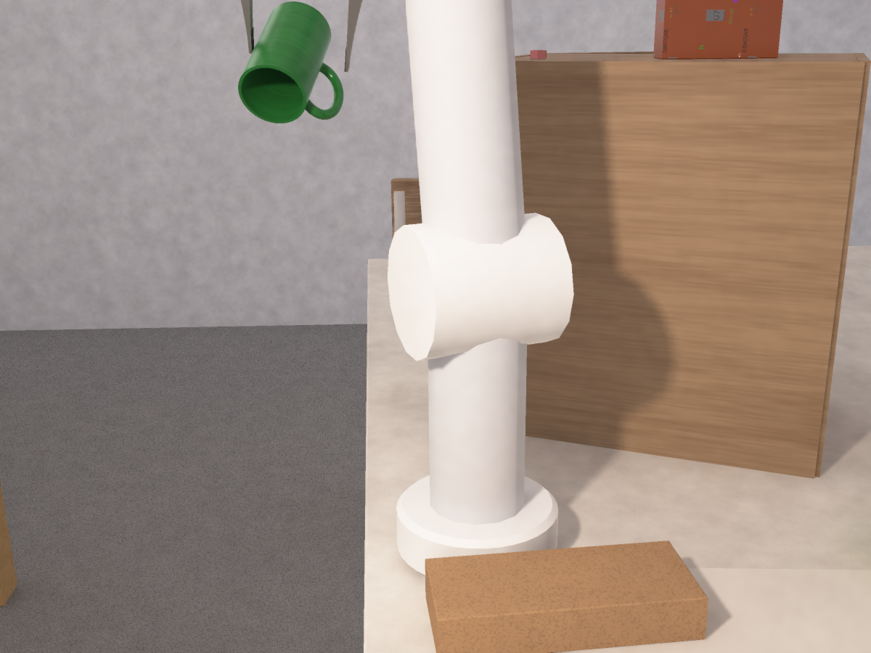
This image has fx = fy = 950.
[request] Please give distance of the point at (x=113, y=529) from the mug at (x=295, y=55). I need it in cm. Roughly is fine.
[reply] 184
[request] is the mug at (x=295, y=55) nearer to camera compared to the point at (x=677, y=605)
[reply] No.
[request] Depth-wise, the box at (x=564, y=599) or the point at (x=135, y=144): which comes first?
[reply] box at (x=564, y=599)
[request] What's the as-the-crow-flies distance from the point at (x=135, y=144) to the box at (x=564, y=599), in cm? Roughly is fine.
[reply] 361
